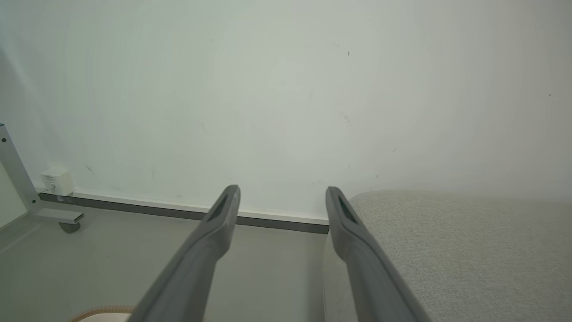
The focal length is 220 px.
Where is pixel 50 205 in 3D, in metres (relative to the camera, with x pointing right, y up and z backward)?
(-0.951, -0.110, -0.841)

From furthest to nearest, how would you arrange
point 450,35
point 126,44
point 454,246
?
point 126,44
point 450,35
point 454,246

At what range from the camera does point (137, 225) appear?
809 millimetres

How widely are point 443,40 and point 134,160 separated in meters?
0.99

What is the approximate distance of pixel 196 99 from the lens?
64.5 cm

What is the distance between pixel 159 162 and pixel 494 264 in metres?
0.87

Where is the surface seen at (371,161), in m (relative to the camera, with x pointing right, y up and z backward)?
(0.263, 0.053, -0.677)

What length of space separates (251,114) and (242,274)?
47.9 cm

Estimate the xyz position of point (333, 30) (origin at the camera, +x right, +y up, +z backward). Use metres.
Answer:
(0.116, 0.362, -0.531)

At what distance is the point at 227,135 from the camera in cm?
68.7

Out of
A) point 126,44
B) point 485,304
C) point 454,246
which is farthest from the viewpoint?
point 126,44

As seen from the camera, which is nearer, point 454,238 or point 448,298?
point 448,298

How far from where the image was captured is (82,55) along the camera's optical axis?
2.017 ft

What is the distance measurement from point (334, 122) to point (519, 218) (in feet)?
1.46

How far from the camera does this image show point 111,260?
66.3 cm

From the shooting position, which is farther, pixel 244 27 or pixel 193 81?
pixel 193 81

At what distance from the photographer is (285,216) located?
0.80 meters

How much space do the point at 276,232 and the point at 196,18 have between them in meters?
0.70

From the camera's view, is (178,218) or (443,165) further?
(178,218)

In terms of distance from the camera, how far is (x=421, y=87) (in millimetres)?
567

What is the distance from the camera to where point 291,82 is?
1.956 feet

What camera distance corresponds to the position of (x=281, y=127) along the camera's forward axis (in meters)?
0.66

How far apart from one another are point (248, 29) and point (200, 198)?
0.57 metres
